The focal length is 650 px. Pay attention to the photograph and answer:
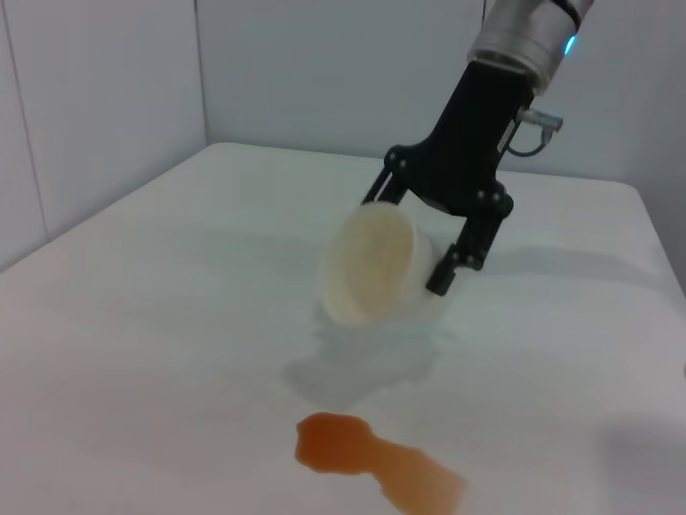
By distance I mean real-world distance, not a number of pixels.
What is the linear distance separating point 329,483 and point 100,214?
456 millimetres

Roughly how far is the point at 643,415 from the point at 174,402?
312mm

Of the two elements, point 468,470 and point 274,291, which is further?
point 274,291

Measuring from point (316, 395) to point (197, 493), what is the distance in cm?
10.9

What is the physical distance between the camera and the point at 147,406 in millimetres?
427

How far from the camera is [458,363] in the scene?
1.591 ft

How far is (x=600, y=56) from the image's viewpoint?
31.35 inches

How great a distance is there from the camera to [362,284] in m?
0.442

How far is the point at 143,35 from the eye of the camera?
76.7 cm

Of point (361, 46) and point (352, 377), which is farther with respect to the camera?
point (361, 46)

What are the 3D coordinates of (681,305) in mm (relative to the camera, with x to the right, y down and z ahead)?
(304, 40, 581)

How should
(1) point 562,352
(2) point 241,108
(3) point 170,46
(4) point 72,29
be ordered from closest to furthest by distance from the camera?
(1) point 562,352 < (4) point 72,29 < (3) point 170,46 < (2) point 241,108

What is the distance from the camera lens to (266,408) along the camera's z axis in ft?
1.410

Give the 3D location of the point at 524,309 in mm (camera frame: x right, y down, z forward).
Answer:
(162, 42, 562)

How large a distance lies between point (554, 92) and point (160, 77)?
1.617 ft

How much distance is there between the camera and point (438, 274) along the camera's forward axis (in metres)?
0.440

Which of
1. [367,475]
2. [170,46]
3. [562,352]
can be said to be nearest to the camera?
[367,475]

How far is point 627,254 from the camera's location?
67.3cm

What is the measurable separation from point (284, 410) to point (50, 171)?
0.374m

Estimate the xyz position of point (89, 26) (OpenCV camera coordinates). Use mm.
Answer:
(-250, -238, 670)

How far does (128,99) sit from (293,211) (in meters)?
0.230

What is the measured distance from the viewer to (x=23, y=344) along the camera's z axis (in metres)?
0.484
